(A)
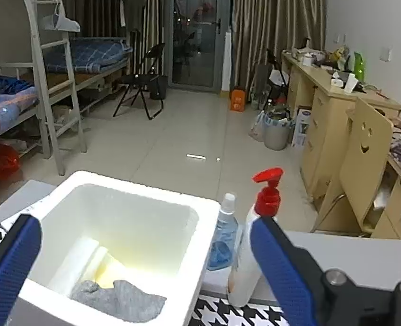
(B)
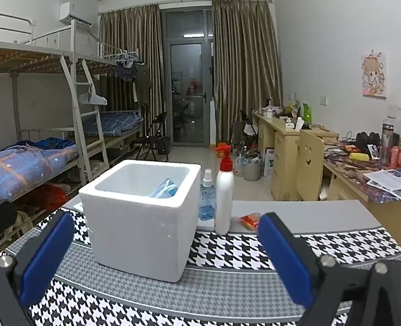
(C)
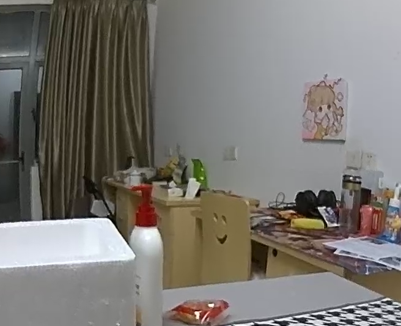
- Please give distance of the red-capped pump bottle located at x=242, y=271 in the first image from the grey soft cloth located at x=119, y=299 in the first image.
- Roughly 0.15 m in a straight line.
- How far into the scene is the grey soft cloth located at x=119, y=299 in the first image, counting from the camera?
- The camera is 0.27 m from the grey soft cloth located at x=119, y=299 in the first image.
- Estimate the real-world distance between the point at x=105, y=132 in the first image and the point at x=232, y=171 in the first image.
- Estimated: 1.21 m.
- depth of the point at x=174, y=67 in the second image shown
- Looks like 3.84 m.
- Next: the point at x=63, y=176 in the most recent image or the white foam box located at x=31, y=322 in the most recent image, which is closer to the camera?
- The white foam box located at x=31, y=322 in the most recent image is in front.
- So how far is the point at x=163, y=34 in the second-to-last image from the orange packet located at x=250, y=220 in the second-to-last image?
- Best guess: 4.03 m.
